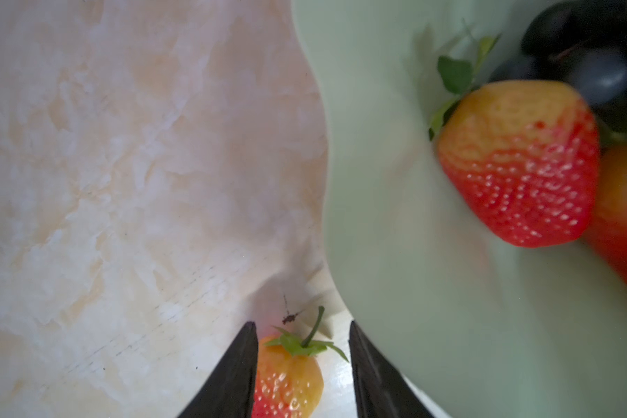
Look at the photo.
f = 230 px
Move the end effector until it points at the strawberry at (520, 147) — how far in each direction, sideways and vertical, in cm? Format: JSON Use signs: + is right and down.
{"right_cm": 7.7, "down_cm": -6.6}
After going 0.7 cm forward, am I still short of the strawberry at (520, 147)? Format: JSON
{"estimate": true}
